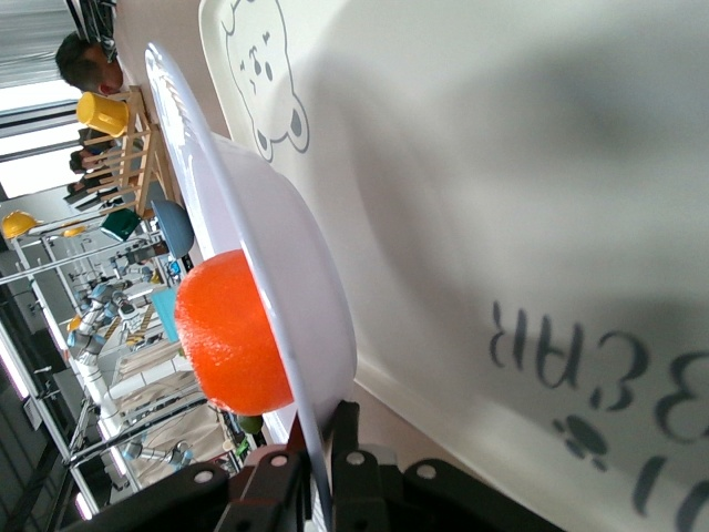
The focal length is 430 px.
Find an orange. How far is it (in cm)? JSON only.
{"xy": [225, 333], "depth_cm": 16.2}
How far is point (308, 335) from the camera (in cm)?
13.1
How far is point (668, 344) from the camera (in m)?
0.108
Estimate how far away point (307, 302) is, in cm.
13.4
